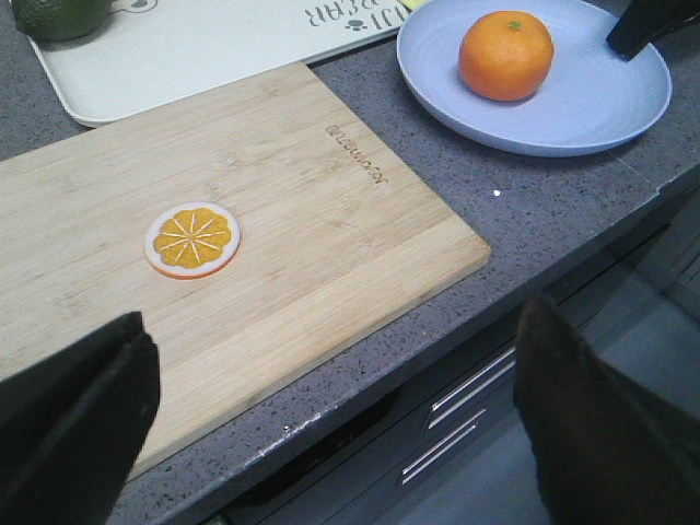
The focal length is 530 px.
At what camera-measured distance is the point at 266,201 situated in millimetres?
361

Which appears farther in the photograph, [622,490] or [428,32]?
[428,32]

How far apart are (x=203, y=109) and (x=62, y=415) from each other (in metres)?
0.371

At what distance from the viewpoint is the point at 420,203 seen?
0.364 metres

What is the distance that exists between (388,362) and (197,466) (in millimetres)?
113

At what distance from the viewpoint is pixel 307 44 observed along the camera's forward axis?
496 mm

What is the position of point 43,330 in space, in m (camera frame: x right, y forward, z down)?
(-0.168, 0.296, 0.051)

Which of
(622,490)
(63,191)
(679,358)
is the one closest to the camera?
(622,490)

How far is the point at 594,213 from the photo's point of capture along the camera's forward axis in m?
0.379

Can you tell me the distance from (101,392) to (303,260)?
0.829 ft

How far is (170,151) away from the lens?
15.17 inches

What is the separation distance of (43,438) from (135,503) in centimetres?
21.9

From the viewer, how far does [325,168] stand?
381 millimetres

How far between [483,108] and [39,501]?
16.88 inches

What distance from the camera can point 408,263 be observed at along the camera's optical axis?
335 mm

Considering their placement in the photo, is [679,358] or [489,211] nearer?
[489,211]

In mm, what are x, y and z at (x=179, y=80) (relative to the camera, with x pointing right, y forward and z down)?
(-144, 455, -133)

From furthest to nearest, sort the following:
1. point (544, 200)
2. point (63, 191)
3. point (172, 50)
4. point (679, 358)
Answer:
point (679, 358) > point (172, 50) > point (544, 200) > point (63, 191)

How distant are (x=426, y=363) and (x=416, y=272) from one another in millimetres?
56

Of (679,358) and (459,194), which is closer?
(459,194)

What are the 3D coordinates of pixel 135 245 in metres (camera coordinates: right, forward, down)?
(-0.133, 0.333, 0.005)

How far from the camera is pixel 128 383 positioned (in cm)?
8.9

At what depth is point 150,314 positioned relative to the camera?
30.4cm
